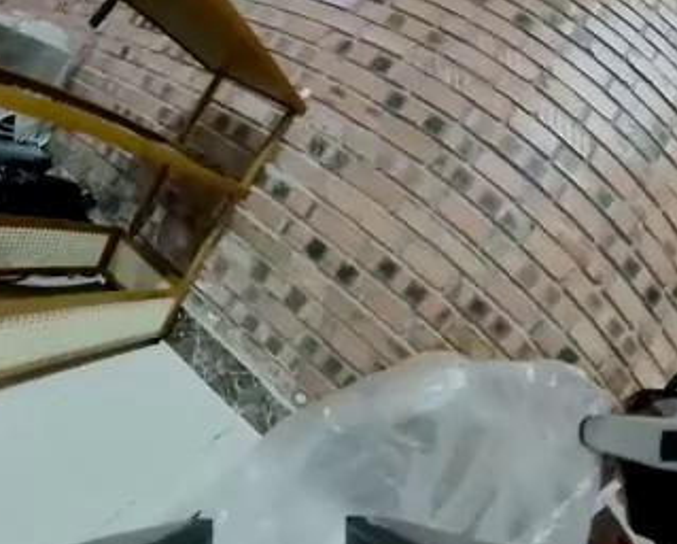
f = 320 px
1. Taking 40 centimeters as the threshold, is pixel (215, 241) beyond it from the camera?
yes
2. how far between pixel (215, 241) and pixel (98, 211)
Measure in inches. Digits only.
18.7
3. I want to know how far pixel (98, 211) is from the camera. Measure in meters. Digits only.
0.864
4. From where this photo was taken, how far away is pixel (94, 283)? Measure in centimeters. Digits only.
75.5
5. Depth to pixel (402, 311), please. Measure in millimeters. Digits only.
684
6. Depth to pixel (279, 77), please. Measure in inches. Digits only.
21.6
